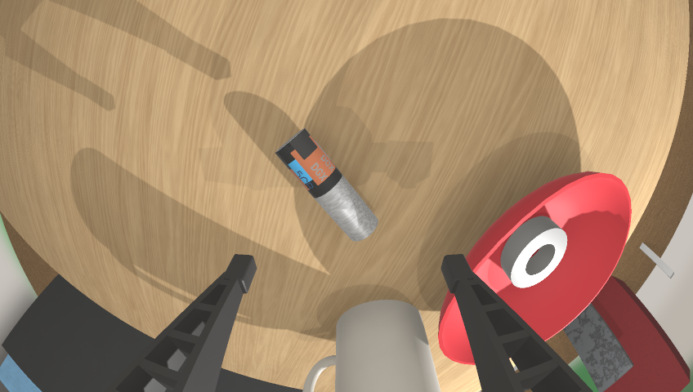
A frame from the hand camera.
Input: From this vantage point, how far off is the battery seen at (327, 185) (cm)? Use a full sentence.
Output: In camera coordinates, the battery seen at (327, 185) has a depth of 13 cm.
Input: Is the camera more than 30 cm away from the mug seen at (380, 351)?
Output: no
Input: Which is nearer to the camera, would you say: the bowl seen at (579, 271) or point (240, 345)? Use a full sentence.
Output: Between the bowl seen at (579, 271) and point (240, 345), the one closer to the camera is the bowl seen at (579, 271).
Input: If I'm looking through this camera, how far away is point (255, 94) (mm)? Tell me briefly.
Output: Point (255, 94) has a depth from the camera of 130 mm.
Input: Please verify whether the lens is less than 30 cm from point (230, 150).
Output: yes
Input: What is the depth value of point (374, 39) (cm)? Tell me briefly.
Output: Point (374, 39) sits 12 cm from the camera.
